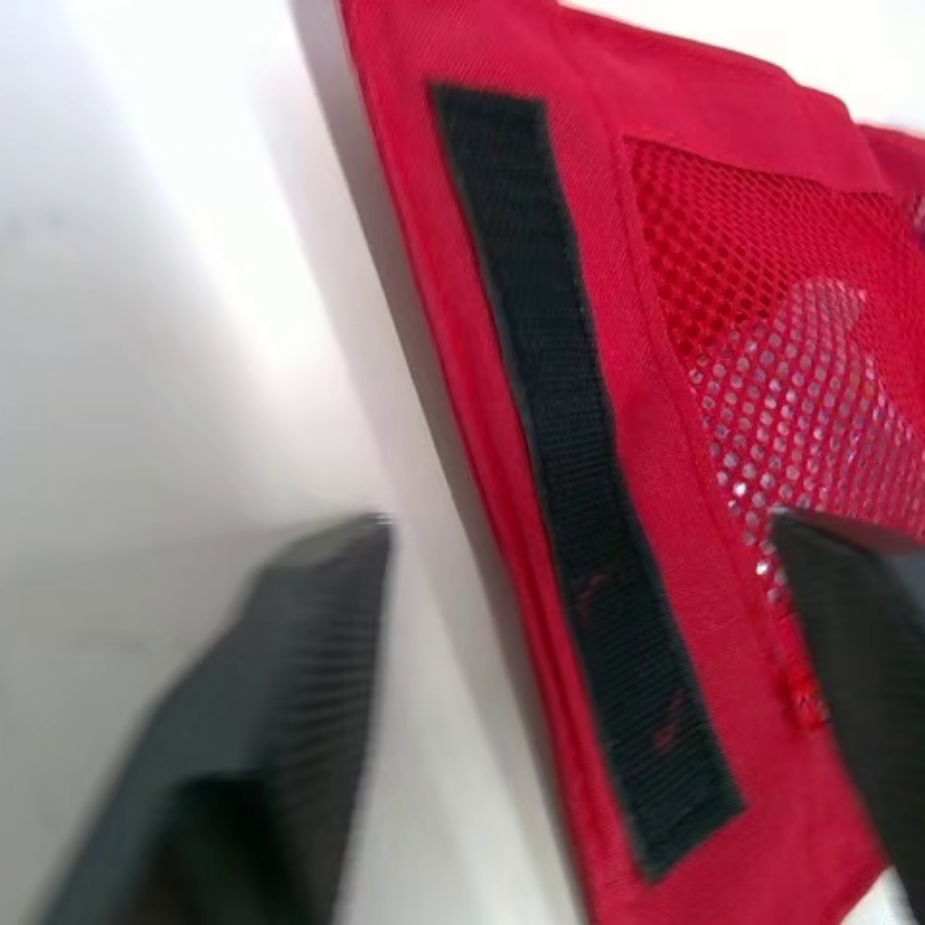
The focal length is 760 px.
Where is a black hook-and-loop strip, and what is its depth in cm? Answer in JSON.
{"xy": [581, 502], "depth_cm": 11.2}
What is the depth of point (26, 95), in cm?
8.8
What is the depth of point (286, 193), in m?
0.103
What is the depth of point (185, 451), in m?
0.091
